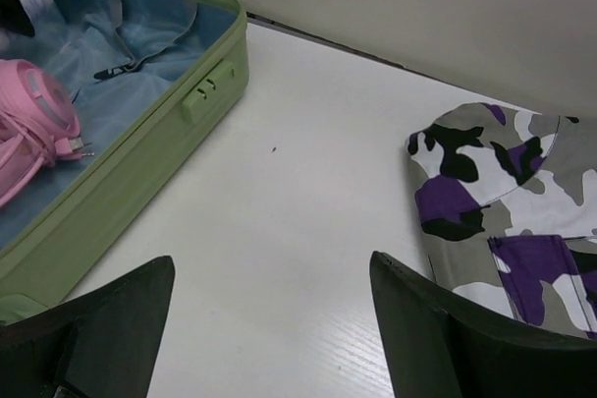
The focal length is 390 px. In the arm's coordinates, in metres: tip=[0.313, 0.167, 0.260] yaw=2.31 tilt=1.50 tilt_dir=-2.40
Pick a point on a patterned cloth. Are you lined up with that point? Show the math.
Patterned cloth: pixel (506, 176)
Where the gripper would land if lowered straight down: (288, 393)
Gap right in the picture: about 0.234 m
Gap up in the picture: about 0.196 m
Picture right, in the arm's axes = (cos(yaw), sin(yaw)) = (cos(2.31), sin(2.31)) = (-0.674, 0.739)
Picture up, in the arm's axes = (-sin(yaw), cos(yaw)) = (-0.739, -0.674)
Move = gap right * picture right + gap up * picture up = 0.234 * (-0.674, 0.739) + 0.196 * (-0.739, -0.674) = (-0.303, 0.041) m
Goal = tip + move = (0.313, 0.167) + (-0.303, 0.041) = (0.010, 0.208) m
Length of the move = sqrt((-0.303)^2 + 0.041^2) = 0.306 m
Lined up (within 0.02 m)? 0.306 >= 0.02, so no
